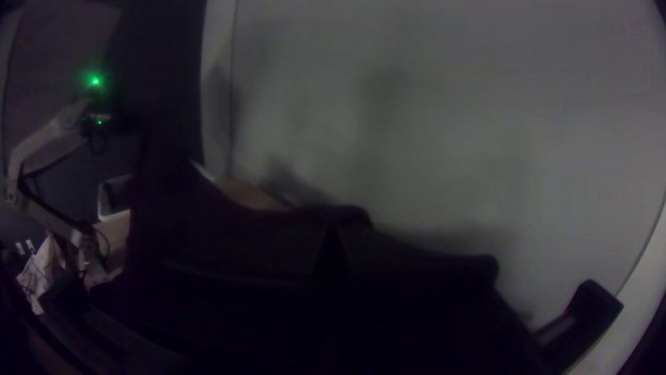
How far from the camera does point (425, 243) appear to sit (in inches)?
24.74

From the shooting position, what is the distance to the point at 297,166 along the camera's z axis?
3.014ft

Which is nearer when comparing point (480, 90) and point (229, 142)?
point (480, 90)

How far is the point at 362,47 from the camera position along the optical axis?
63.4 cm

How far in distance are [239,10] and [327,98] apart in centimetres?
79.6

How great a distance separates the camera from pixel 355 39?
0.642 meters

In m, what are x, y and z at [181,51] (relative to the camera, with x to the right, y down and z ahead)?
(-1.091, -0.770, 1.325)

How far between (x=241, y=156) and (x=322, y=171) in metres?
0.601

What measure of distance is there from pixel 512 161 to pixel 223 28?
1.499 m

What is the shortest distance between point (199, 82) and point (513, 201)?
190.8 centimetres

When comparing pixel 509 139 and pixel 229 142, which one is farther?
pixel 229 142

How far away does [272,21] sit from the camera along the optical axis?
85.5 centimetres

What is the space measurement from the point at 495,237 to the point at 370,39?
63.6 cm

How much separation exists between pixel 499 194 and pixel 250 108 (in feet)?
3.452

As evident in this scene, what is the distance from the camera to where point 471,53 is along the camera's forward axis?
450 mm

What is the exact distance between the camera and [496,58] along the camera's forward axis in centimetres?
41.3

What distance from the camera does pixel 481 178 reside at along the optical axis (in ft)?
1.635

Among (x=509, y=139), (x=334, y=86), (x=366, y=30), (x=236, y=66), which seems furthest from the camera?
(x=236, y=66)

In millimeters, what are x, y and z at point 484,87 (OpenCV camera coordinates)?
(347, -165, 450)

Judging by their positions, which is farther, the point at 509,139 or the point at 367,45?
the point at 367,45

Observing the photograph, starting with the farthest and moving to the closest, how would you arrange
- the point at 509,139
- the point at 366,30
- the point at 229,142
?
the point at 229,142 > the point at 366,30 > the point at 509,139

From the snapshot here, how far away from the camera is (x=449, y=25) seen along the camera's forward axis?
46.6cm

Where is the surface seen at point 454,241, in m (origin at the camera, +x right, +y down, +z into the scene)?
(0.333, 0.226, 0.569)
